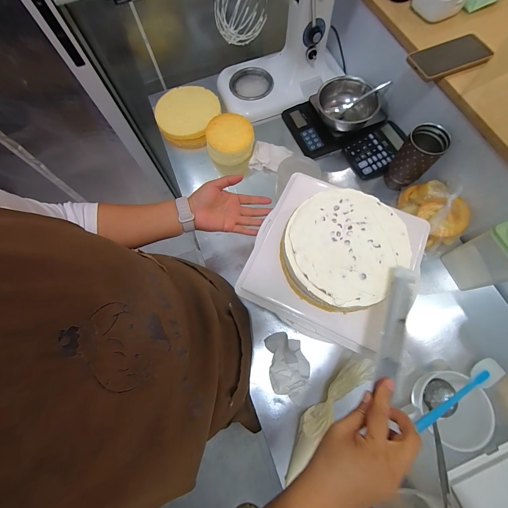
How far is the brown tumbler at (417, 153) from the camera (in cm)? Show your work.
Edges: (444, 128), (386, 185)
Actual size ~ 19.3 cm
Size in pixels = sqrt((444 - 386)**2 + (185 - 128)**2) = 81 px
Focal length ~ 250 px
Distance = focal length * actual size / size in pixels = 250 * 19.3 / 81 = 59.6 cm
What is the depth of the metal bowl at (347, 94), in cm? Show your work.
Edges: (316, 104), (381, 104)
Actual size ~ 17.2 cm
Size in pixels = 381 - 316 = 65 px
Distance = focal length * actual size / size in pixels = 250 * 17.2 / 65 = 66.2 cm
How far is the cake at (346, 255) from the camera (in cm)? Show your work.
Edges: (282, 248), (411, 249)
Actual size ~ 21.4 cm
Size in pixels = sqrt((411 - 282)**2 + (249 - 248)**2) = 129 px
Distance = focal length * actual size / size in pixels = 250 * 21.4 / 129 = 41.5 cm
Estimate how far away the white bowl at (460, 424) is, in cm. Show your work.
Edges: (413, 415), (494, 415)
Actual size ~ 15.0 cm
Size in pixels = 494 - 413 = 81 px
Distance = focal length * actual size / size in pixels = 250 * 15.0 / 81 = 46.3 cm
